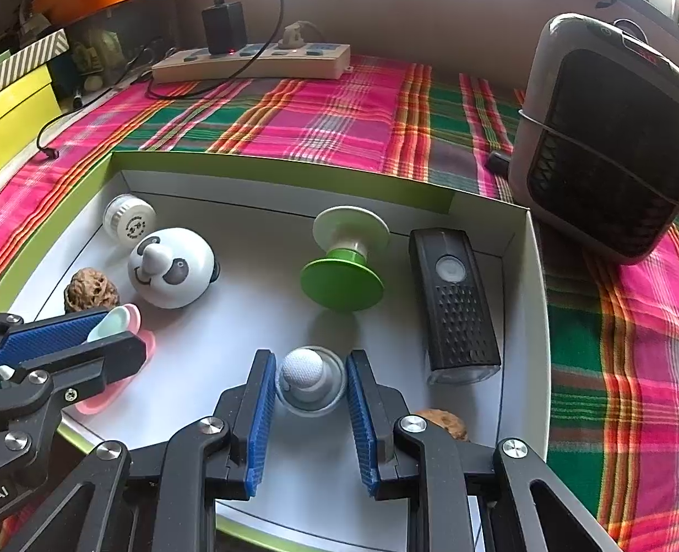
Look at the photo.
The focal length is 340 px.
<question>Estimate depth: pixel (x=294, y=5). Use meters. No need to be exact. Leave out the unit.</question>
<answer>0.38</answer>
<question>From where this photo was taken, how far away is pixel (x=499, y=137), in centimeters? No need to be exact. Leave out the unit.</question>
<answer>25</answer>
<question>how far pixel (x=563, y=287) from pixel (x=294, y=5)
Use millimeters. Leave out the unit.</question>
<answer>495</answer>
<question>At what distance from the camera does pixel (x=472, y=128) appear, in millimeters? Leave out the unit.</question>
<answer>262</answer>
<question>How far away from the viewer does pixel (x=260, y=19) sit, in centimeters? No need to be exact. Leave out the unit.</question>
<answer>40</answer>
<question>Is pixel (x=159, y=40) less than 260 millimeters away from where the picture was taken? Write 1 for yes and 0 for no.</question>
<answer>0</answer>
